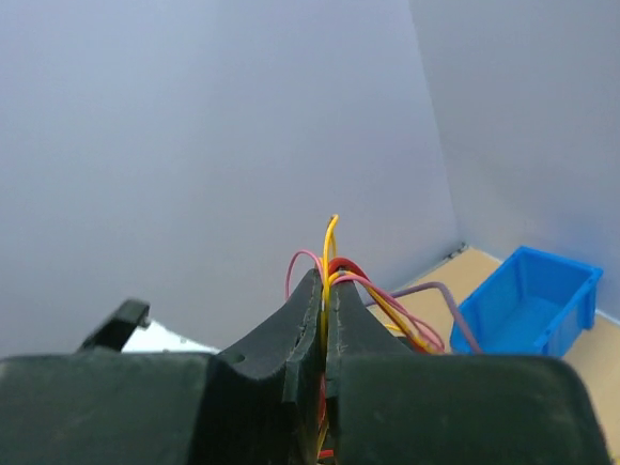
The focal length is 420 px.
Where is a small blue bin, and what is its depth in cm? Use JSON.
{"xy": [536, 305], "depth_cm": 81.9}
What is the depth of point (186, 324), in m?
0.810
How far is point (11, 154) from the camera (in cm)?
59.5
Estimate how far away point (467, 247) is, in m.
1.071
